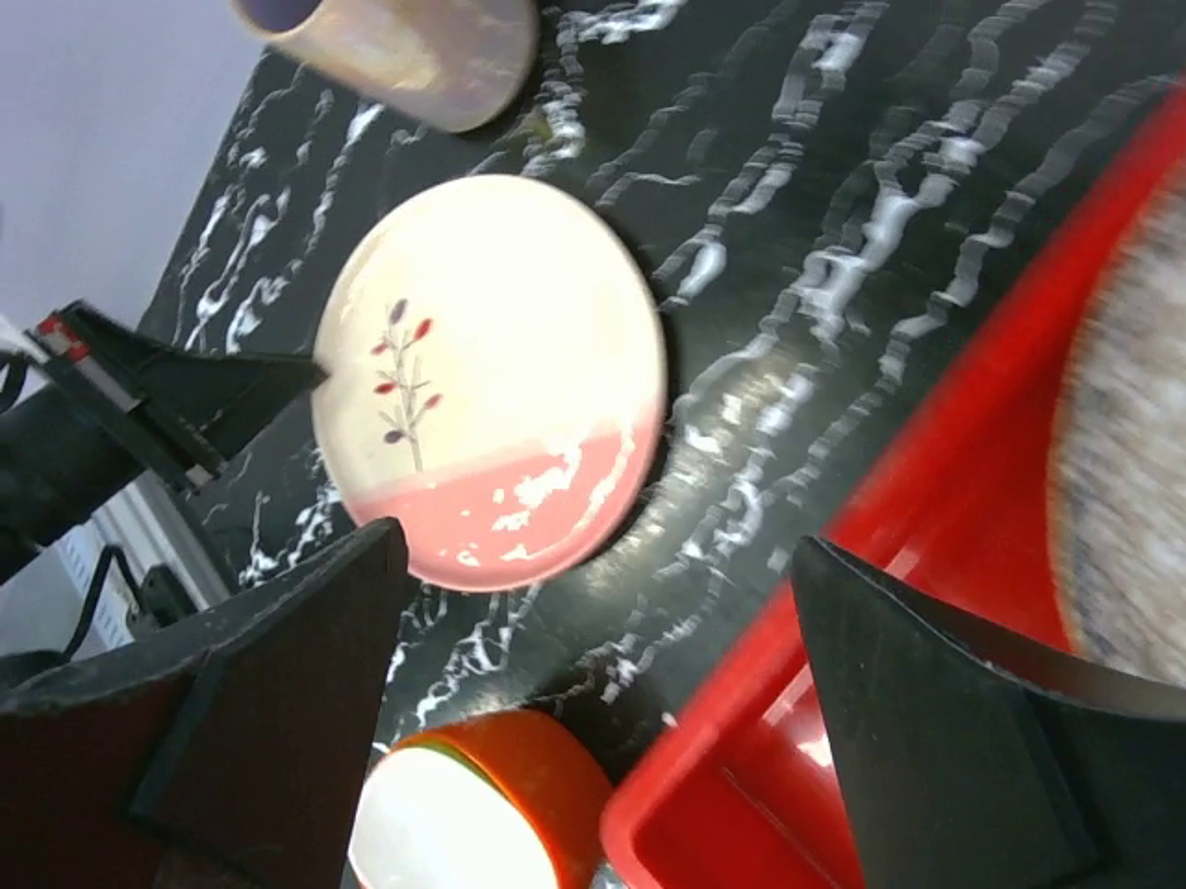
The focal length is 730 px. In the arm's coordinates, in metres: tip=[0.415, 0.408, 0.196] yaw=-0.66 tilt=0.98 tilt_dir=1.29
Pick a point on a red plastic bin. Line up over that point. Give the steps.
Red plastic bin: pixel (731, 804)
Spot straight below the gripper: (804, 502)
Error right in the image ≈ -0.029 m
Error up in the image ≈ -0.127 m
Image right, in the arm's axes = (cos(yaw), sin(yaw)) = (cos(-0.66), sin(-0.66)) = (0.790, -0.613)
Image up, in the arm's axes = (-sin(yaw), cos(yaw)) = (0.613, 0.790)
Move = error right * image right + error up * image up = -0.029 * (0.790, -0.613) + (-0.127) * (0.613, 0.790) = (-0.101, -0.083) m
Target = tip + move = (0.415, 0.408) + (-0.101, -0.083) = (0.314, 0.325) m
Length of the move = sqrt((-0.101)^2 + (-0.083)^2) = 0.131 m
Already lined up (within 0.02 m)? 0.131 >= 0.02, so no
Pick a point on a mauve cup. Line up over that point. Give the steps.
Mauve cup: pixel (447, 63)
Spot straight below the gripper: (804, 502)
Error right in the image ≈ -0.146 m
Error up in the image ≈ 0.202 m
Image right, in the arm's axes = (cos(yaw), sin(yaw)) = (cos(-0.66), sin(-0.66)) = (0.790, -0.613)
Image up, in the arm's axes = (-sin(yaw), cos(yaw)) = (0.613, 0.790)
Move = error right * image right + error up * image up = -0.146 * (0.790, -0.613) + 0.202 * (0.613, 0.790) = (0.008, 0.249) m
Target = tip + move = (0.415, 0.408) + (0.008, 0.249) = (0.423, 0.657) m
Length of the move = sqrt(0.008^2 + 0.249^2) = 0.249 m
Already lined up (within 0.02 m)? 0.249 >= 0.02, so no
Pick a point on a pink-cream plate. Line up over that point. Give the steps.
Pink-cream plate: pixel (488, 408)
Spot straight below the gripper: (804, 502)
Error right in the image ≈ -0.160 m
Error up in the image ≈ 0.047 m
Image right, in the arm's axes = (cos(yaw), sin(yaw)) = (cos(-0.66), sin(-0.66)) = (0.790, -0.613)
Image up, in the arm's axes = (-sin(yaw), cos(yaw)) = (0.613, 0.790)
Move = error right * image right + error up * image up = -0.160 * (0.790, -0.613) + 0.047 * (0.613, 0.790) = (-0.098, 0.135) m
Target = tip + move = (0.415, 0.408) + (-0.098, 0.135) = (0.317, 0.543) m
Length of the move = sqrt((-0.098)^2 + 0.135^2) = 0.167 m
Already lined up (within 0.02 m)? 0.167 >= 0.02, so no
